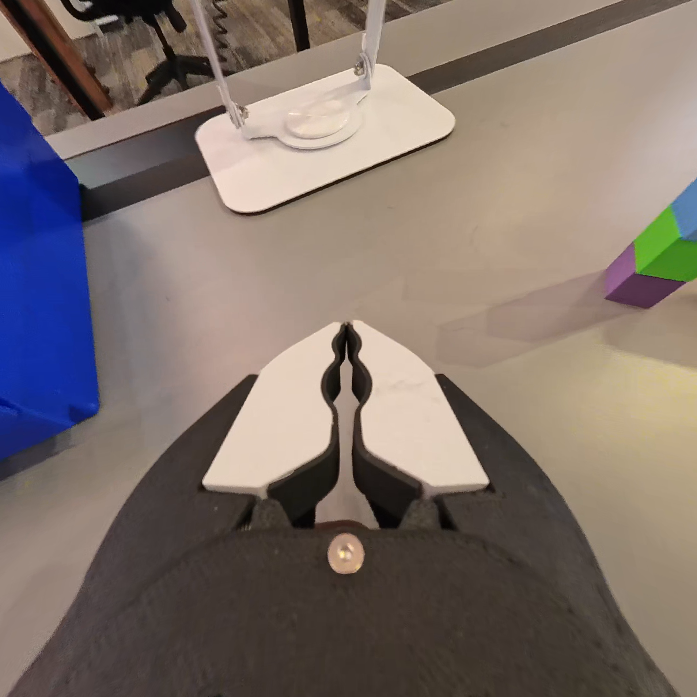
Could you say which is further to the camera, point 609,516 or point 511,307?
point 511,307

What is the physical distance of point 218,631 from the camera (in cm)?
4.1

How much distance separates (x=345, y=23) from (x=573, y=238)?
296.0cm

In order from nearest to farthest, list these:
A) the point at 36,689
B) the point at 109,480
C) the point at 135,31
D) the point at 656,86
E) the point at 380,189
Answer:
1. the point at 36,689
2. the point at 109,480
3. the point at 380,189
4. the point at 656,86
5. the point at 135,31

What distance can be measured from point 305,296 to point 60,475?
0.177 metres

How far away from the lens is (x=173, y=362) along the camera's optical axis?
0.194m

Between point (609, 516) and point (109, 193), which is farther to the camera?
point (109, 193)

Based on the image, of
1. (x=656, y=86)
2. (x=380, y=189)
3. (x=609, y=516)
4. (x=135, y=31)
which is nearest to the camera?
(x=609, y=516)

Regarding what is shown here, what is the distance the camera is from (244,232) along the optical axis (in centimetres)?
24.1

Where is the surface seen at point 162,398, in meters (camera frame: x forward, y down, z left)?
(0.183, 0.031, 0.116)

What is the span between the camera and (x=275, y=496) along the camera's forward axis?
0.063 metres

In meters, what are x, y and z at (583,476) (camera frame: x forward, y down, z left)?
(0.144, 0.062, -0.115)

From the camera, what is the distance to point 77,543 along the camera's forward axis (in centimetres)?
15.1

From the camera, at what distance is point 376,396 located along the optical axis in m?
0.086

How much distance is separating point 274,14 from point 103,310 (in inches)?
132.74

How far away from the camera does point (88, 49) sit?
2348mm

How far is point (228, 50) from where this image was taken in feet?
6.902

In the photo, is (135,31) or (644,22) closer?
(644,22)

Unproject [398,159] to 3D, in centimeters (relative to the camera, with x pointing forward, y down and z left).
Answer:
(26.4, -16.9, -4.4)

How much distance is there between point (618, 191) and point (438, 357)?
198 mm

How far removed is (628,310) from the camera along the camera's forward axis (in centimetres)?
18.0

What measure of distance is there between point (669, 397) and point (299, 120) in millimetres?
351

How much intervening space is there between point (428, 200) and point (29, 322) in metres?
0.269
